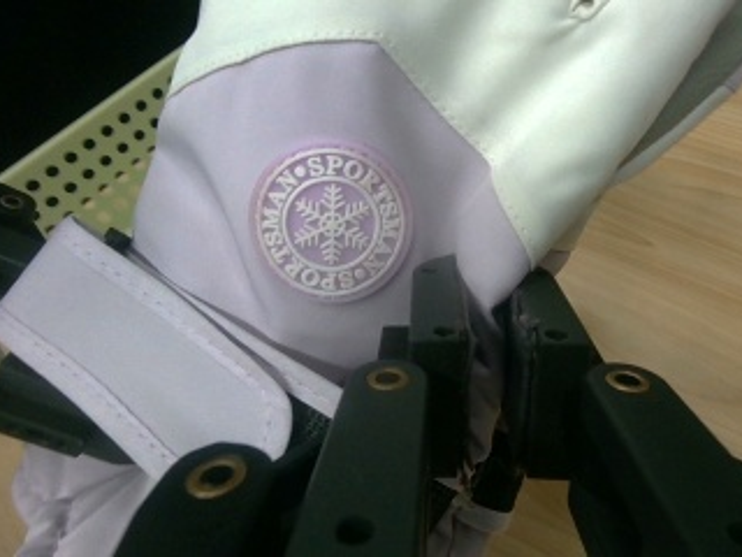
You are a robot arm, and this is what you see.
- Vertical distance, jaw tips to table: 14.6cm
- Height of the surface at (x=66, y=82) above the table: 2.9cm
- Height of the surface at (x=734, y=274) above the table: 0.0cm
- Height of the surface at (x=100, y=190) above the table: 2.7cm
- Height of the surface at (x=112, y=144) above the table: 4.9cm
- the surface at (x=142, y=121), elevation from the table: 4.9cm
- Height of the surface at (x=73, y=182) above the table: 4.2cm
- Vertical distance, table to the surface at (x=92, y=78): 2.1cm
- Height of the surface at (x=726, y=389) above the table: 0.0cm
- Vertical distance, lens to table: 24.2cm
